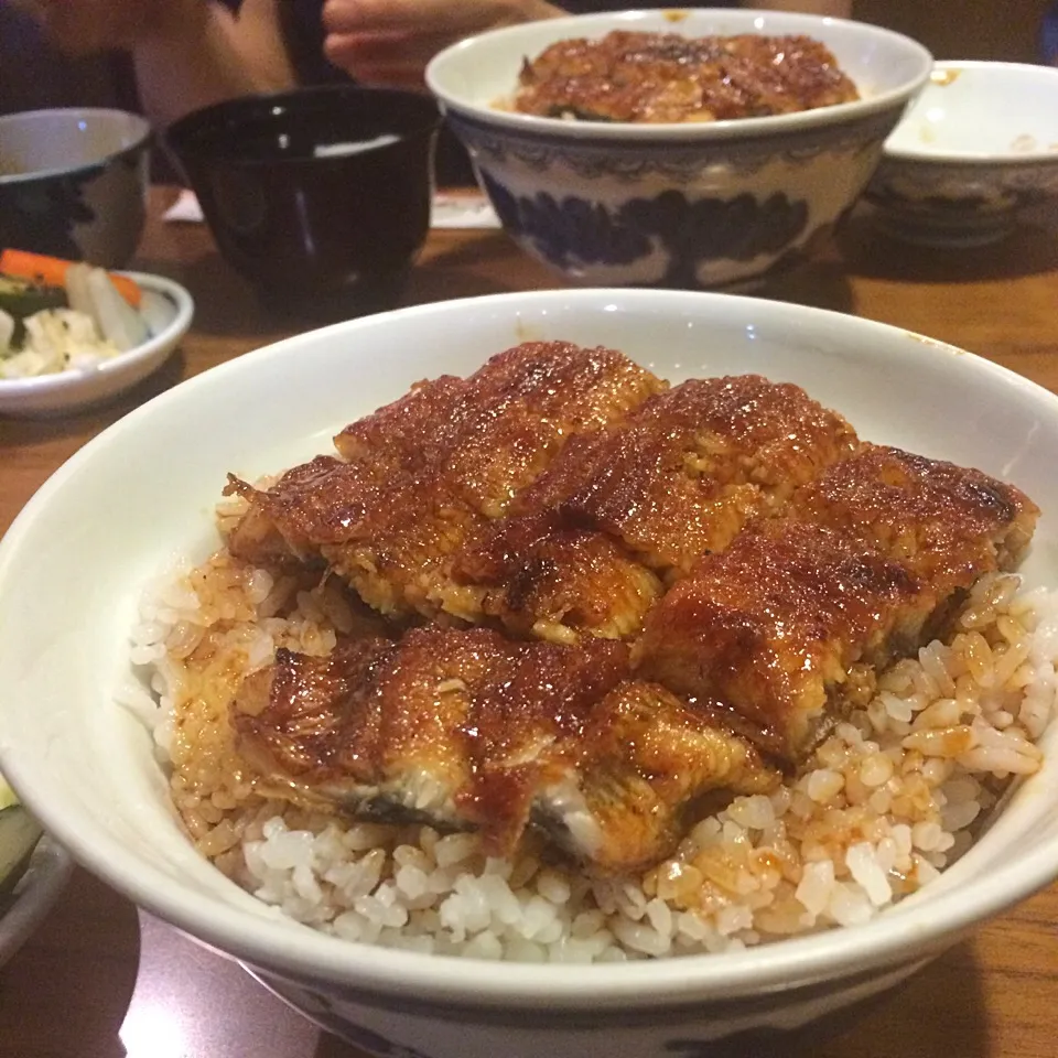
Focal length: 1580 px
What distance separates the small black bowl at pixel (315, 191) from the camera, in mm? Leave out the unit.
555

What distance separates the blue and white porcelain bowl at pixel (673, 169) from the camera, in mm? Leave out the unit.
492

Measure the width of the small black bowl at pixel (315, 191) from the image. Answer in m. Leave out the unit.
0.100

